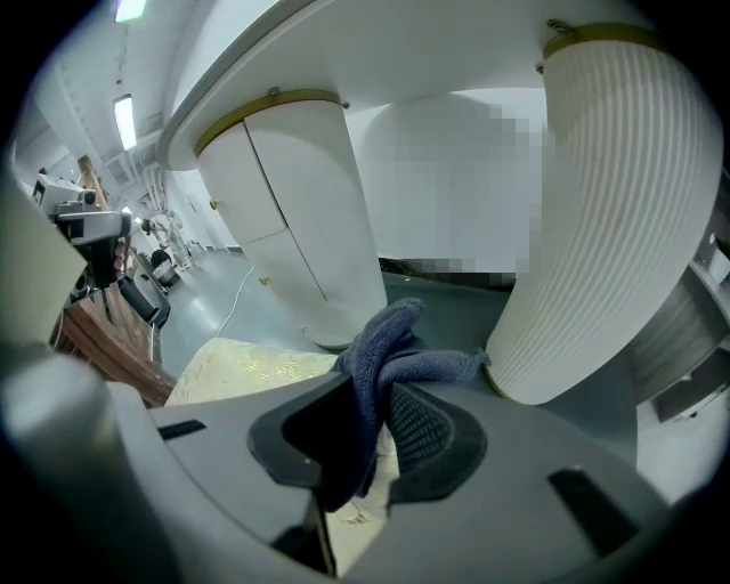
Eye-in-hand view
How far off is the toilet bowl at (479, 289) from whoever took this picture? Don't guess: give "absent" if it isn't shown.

absent

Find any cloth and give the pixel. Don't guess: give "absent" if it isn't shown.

(394, 347)

